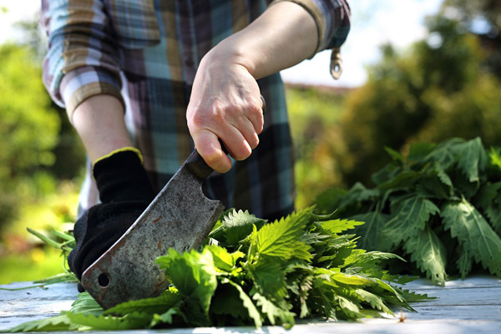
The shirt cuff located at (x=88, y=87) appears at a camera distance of 109cm.
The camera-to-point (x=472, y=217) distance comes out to 110cm.
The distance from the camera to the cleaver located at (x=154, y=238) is 84cm.
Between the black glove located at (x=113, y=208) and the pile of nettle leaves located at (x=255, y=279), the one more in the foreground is the pile of nettle leaves.
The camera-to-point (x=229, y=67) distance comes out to 90cm.
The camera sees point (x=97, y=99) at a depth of 109cm.
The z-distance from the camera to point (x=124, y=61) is 127cm.
